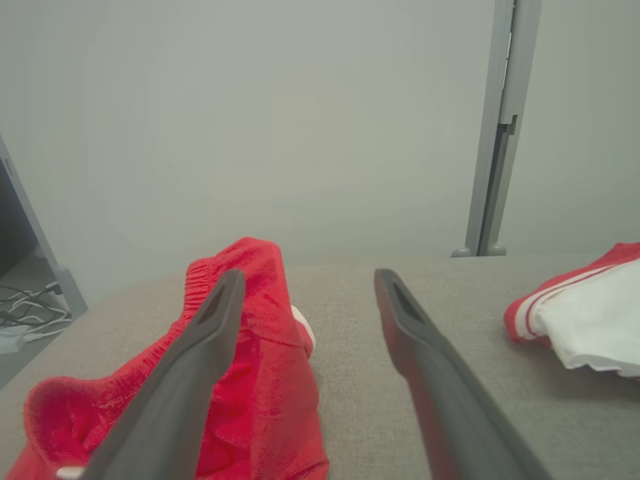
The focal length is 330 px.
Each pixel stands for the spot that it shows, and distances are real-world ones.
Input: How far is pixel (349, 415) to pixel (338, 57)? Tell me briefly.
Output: distance from pixel (349, 415) to pixel (338, 57) is roughly 55.5 cm
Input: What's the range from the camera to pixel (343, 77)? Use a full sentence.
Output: Relative to the camera, pixel (343, 77) sits at a depth of 57.9 cm.
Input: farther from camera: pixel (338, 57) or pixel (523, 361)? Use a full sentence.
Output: When pixel (338, 57) and pixel (523, 361) are compared by camera distance, the farther is pixel (338, 57).
